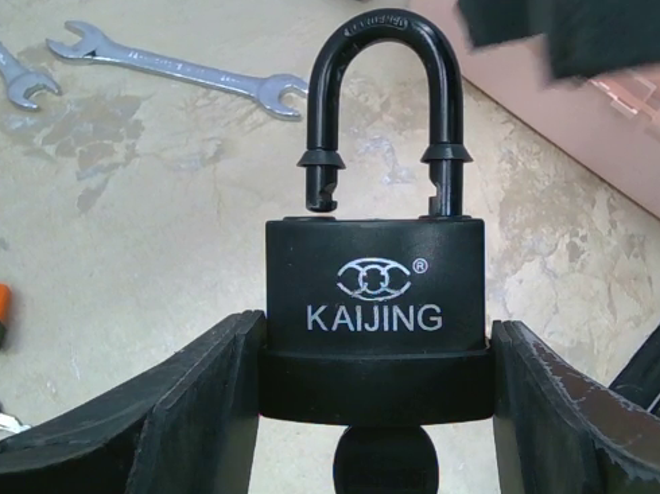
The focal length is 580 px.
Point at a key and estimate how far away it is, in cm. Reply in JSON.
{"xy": [384, 479], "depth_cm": 14.0}
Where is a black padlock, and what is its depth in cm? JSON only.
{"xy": [377, 298], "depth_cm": 13.3}
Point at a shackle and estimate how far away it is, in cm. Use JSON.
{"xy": [384, 96], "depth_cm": 55.2}
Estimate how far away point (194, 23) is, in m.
0.54
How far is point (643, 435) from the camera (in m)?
0.07
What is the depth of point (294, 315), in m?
0.14
